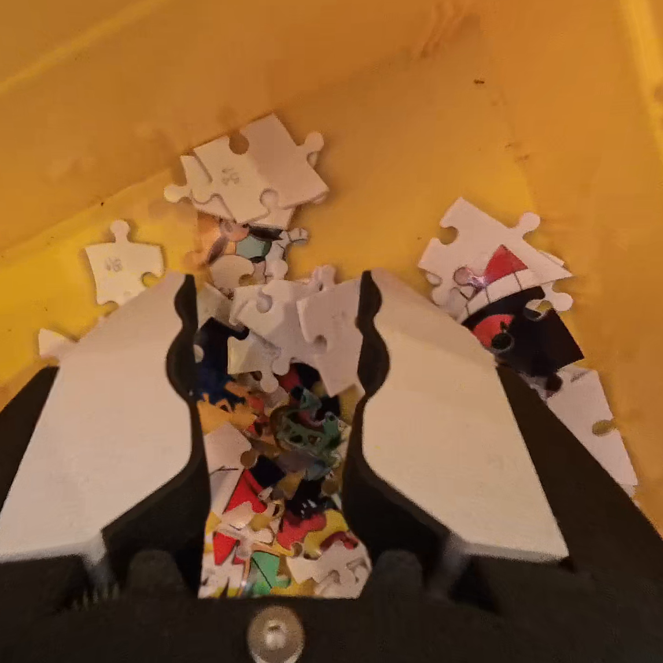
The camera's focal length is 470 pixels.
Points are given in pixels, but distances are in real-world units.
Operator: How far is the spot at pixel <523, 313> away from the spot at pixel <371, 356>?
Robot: The distance is about 6.0 cm.
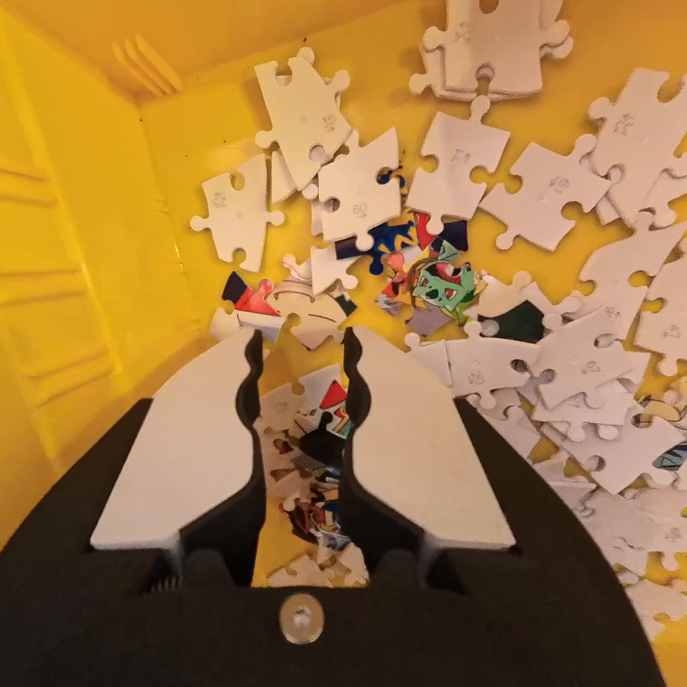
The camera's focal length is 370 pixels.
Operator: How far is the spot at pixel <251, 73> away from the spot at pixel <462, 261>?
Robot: The distance is about 9.7 cm.
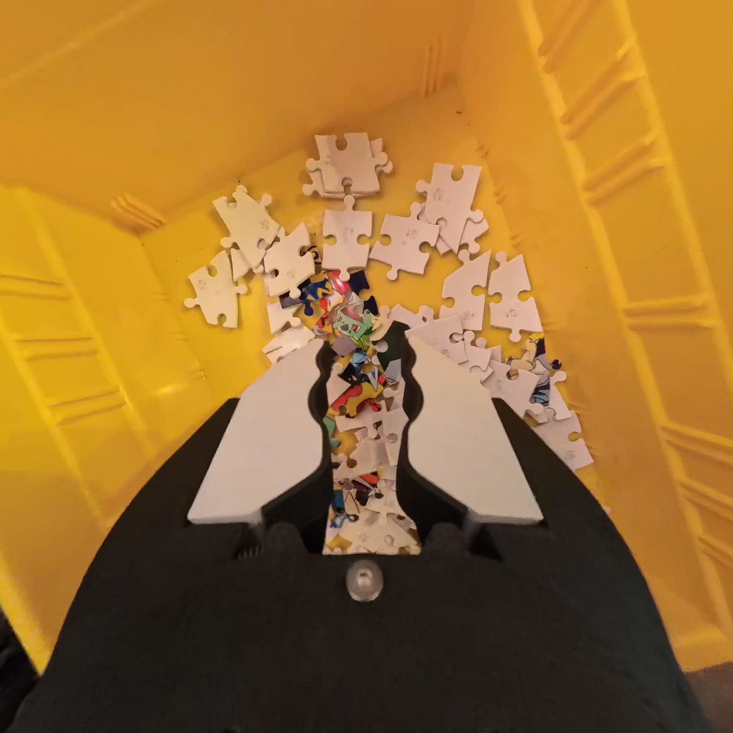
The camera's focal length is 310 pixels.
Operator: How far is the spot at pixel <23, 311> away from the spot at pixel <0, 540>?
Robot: The distance is about 7.2 cm.
